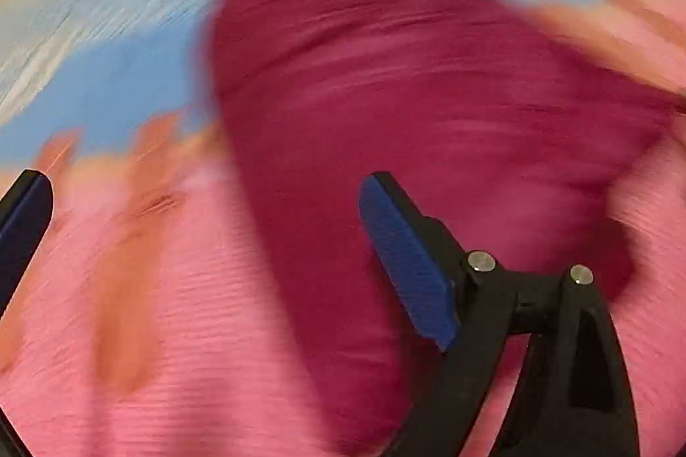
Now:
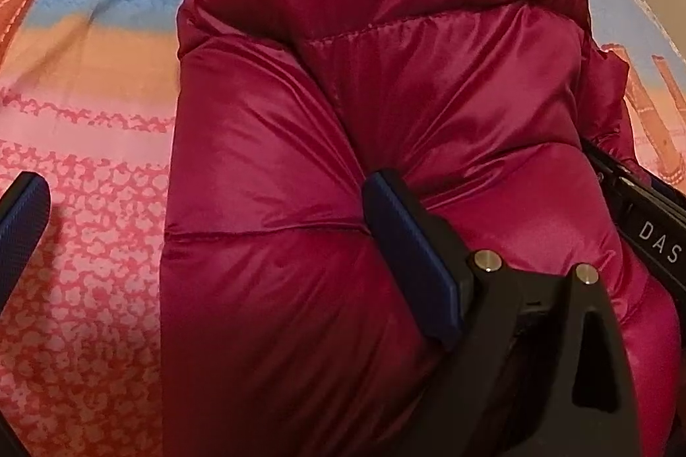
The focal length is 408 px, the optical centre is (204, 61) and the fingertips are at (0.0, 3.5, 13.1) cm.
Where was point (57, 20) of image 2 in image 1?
[190, 138]
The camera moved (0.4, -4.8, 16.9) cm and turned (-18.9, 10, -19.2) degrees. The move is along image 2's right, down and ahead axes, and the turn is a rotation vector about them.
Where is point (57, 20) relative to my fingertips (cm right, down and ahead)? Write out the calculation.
In image 1: (190, 138)
Lens distortion: too large to triangulate
Depth ≈ 18.5 cm
Right of the camera ≈ -7.0 cm
Down from the camera ≈ -2.0 cm
From the fingertips = (right, down, depth) - fingertips = (-7.0, -2.0, 18.5) - (0.0, 3.5, 13.1) = (-7.0, -5.5, 5.4) cm
Between the fingers? no
